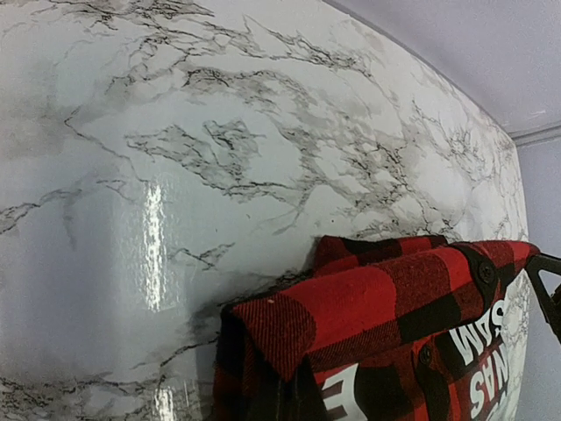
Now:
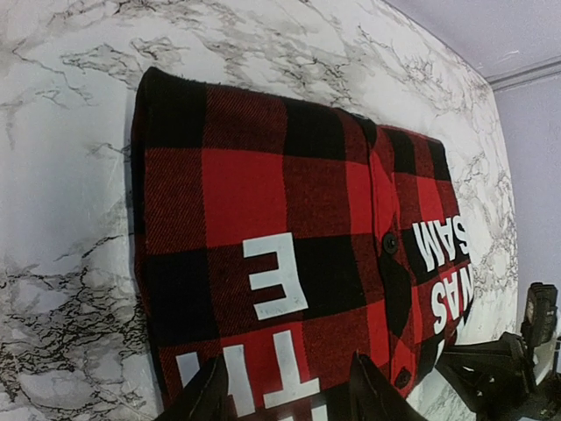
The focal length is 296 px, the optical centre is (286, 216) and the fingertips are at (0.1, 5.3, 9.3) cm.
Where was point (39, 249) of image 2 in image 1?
[113, 358]
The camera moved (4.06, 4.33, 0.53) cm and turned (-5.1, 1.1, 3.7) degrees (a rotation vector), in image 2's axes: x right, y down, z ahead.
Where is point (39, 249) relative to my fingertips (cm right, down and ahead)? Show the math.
Same point in image 1: (113, 358)
Lens distortion: too large to triangulate
Depth: about 10.6 cm
Right of the camera: about -11.7 cm
Down from the camera: about 1.6 cm
From the fingertips = (right, down, depth) - fingertips = (-11.7, 1.6, 10.6) - (0.1, 5.3, 9.3) = (-11.8, -3.7, 1.3) cm
Between the fingers? no
